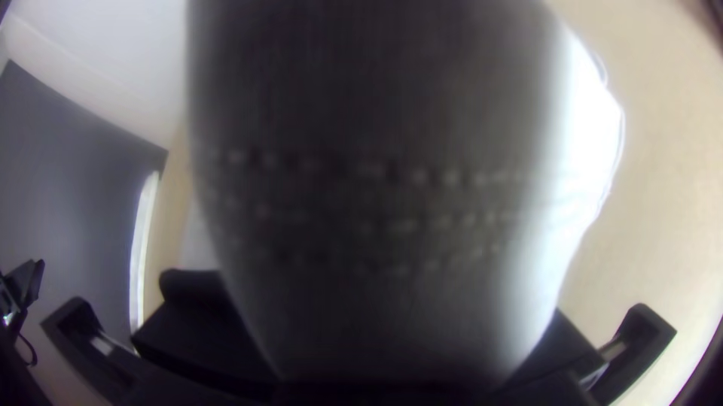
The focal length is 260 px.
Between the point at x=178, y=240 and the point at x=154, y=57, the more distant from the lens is the point at x=154, y=57.
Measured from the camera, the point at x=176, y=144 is 48.0 centimeters away.
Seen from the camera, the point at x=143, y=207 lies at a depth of 69.2 centimeters.
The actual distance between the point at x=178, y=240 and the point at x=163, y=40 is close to 47.8 centimeters.
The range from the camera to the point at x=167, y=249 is 33.3 centimeters.
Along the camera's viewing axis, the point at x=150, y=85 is 58.6 centimeters out.
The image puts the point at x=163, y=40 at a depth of 41.9 centimeters.
